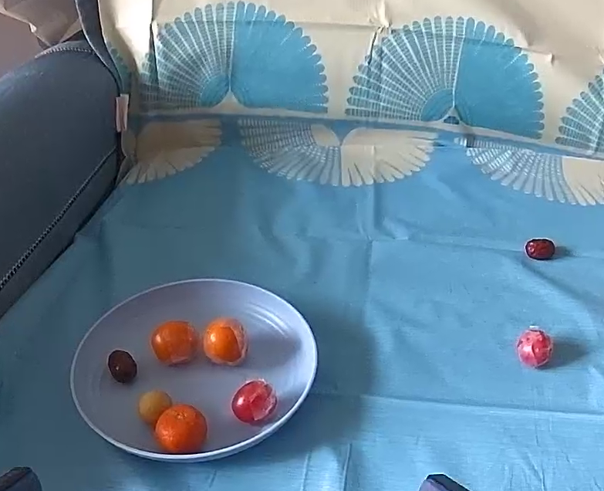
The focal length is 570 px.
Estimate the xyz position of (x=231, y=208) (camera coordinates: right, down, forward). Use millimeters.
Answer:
(-82, -44, 676)

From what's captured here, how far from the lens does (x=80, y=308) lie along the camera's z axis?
0.53 meters

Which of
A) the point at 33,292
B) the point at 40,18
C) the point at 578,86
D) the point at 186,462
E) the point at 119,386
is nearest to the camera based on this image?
the point at 186,462

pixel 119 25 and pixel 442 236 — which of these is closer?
pixel 442 236

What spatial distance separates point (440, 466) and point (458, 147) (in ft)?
1.60

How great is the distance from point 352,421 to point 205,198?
371mm

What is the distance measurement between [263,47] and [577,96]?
43.4 cm

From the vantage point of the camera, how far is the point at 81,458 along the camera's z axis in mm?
382

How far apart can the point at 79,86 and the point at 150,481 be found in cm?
54.5

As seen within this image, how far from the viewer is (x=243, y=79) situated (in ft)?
2.54

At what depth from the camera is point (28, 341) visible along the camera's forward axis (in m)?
0.48

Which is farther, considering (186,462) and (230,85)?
(230,85)

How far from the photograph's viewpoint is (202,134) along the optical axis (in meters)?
0.81

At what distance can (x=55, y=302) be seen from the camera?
0.54 m

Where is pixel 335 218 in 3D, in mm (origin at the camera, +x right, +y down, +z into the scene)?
(37, -30, 648)

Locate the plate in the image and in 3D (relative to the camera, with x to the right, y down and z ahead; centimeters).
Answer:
(283, 318), at (-1.6, 6.2, 48.8)

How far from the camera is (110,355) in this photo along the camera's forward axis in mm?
451

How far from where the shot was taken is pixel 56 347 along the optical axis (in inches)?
18.87

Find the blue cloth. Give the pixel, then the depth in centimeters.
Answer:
[391,441], 40.0 centimeters
